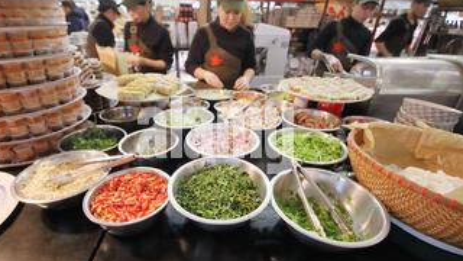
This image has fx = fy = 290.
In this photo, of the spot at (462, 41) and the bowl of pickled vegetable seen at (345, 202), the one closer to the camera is the bowl of pickled vegetable seen at (345, 202).
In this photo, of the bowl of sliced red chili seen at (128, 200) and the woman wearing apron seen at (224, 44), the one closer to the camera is the bowl of sliced red chili.
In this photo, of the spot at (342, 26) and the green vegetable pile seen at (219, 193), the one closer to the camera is the green vegetable pile seen at (219, 193).
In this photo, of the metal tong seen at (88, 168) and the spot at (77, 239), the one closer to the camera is the spot at (77, 239).
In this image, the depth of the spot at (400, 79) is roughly 120 centimeters.
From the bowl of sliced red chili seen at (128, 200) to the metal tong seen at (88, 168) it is 18 centimeters.
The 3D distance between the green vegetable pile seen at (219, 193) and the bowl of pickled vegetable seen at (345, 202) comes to 33 centimeters.
